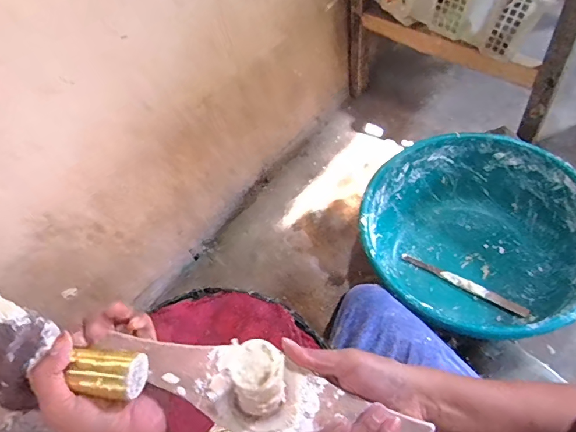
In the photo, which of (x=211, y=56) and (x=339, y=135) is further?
(x=339, y=135)

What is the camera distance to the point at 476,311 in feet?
2.635

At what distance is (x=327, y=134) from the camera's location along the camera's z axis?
114.7cm

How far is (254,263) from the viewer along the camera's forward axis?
0.952m

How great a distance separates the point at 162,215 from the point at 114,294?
17.0cm

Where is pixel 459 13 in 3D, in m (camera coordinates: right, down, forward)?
(0.339, -0.399, 0.796)

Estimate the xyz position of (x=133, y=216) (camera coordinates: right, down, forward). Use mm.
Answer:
(-280, 0, 791)

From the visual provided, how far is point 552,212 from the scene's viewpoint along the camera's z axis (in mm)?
814

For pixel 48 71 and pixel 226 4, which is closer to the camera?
pixel 48 71

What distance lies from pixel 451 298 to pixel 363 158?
0.450 meters

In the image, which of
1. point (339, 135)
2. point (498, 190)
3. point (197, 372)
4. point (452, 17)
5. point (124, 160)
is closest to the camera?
point (197, 372)

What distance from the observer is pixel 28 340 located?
320 mm

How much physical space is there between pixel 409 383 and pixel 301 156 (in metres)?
0.820

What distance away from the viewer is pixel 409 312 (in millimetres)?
654

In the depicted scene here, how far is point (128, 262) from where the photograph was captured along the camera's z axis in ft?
2.692

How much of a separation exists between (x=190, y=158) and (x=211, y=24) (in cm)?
24.9

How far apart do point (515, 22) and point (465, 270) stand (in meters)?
0.492

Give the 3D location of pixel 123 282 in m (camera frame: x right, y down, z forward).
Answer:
(-0.311, 0.126, 0.825)

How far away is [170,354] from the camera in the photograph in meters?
0.359

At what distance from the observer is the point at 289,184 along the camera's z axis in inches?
42.13

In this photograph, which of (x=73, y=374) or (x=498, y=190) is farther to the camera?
(x=498, y=190)

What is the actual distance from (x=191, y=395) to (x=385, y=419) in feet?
0.512

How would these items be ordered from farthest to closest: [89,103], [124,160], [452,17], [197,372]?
1. [452,17]
2. [124,160]
3. [89,103]
4. [197,372]
